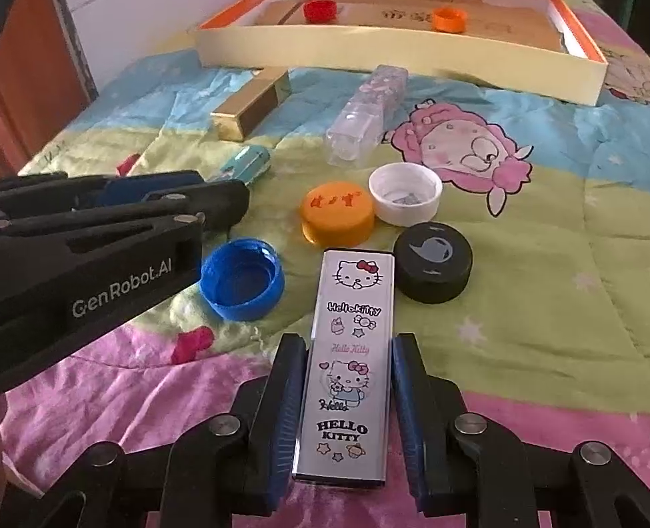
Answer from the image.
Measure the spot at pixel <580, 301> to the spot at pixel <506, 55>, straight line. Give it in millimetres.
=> 168 mm
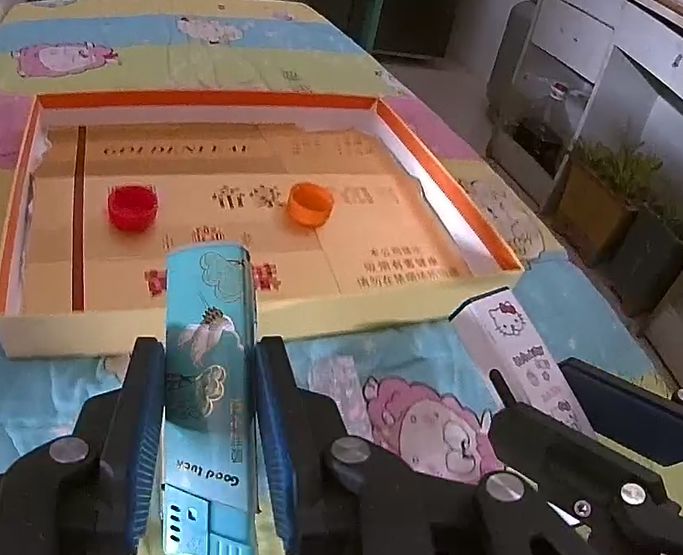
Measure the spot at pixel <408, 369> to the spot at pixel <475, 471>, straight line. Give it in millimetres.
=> 68 mm
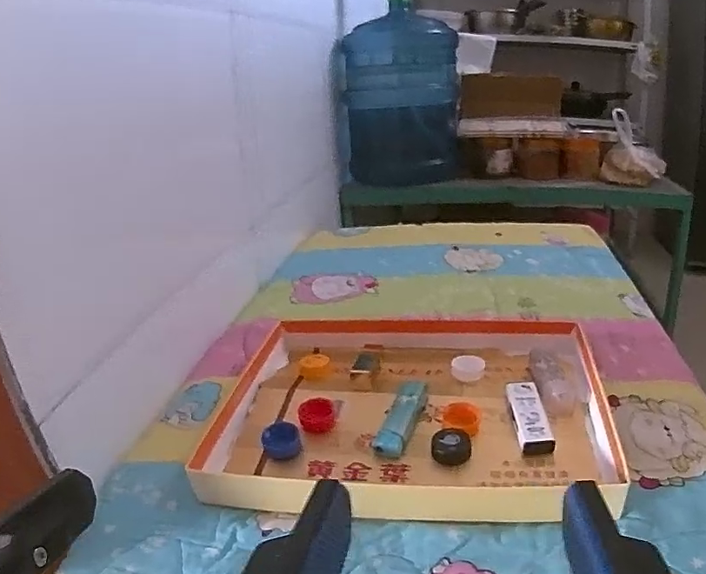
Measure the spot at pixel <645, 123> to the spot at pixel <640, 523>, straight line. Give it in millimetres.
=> 2226 mm
